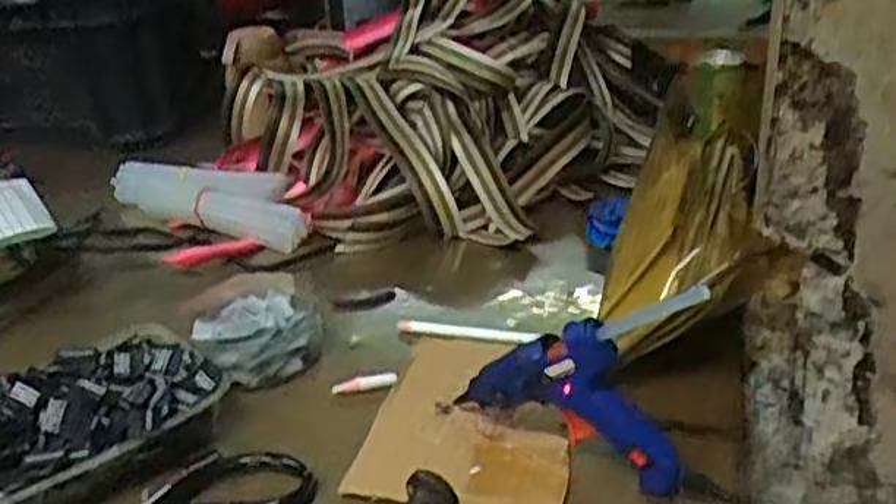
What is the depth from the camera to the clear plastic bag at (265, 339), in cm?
64.7
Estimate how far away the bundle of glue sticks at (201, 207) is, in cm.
86.1
